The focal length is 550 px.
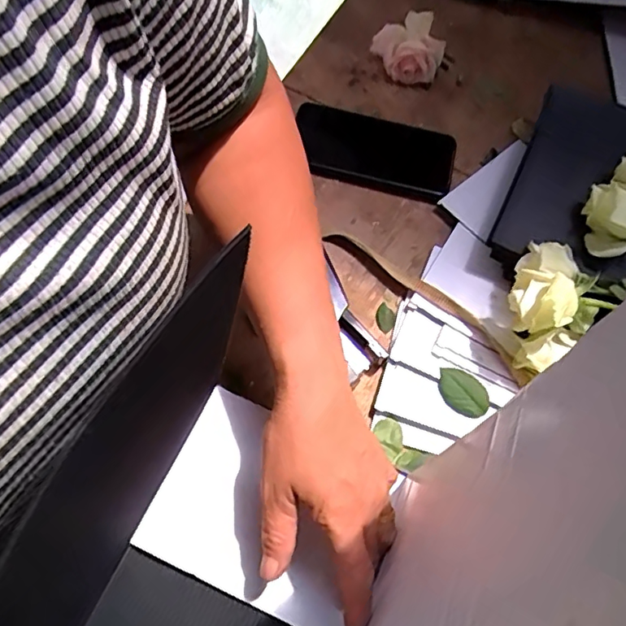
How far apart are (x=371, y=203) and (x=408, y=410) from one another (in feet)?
0.657

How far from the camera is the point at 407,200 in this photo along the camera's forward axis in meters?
0.535

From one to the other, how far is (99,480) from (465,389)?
0.282m

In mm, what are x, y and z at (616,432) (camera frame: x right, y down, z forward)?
(134, 53, 245)

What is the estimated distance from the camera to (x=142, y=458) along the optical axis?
373 millimetres

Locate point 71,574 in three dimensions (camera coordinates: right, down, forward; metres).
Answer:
(-0.158, 0.171, 0.363)

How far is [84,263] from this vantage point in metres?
0.215

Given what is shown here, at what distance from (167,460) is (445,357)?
23.3cm

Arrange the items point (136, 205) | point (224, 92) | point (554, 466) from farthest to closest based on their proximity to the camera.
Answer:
point (224, 92) > point (554, 466) > point (136, 205)

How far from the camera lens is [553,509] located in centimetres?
30.4

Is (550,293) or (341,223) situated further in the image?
(341,223)

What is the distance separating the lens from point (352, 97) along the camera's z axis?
23.28 inches

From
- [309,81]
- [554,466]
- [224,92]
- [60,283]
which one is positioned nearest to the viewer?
[60,283]

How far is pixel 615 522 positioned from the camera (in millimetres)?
283

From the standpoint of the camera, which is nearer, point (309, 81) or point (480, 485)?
point (480, 485)

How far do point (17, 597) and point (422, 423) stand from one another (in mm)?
304

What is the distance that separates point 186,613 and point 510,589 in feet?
0.679

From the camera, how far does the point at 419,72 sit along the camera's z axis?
60.6cm

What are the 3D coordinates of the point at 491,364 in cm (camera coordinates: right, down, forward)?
(14.7, 4.3, 45.9)

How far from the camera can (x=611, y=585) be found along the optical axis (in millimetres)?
304

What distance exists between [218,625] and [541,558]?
0.680 feet

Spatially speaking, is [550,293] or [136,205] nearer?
[136,205]

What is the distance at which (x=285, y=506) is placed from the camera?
32.7cm
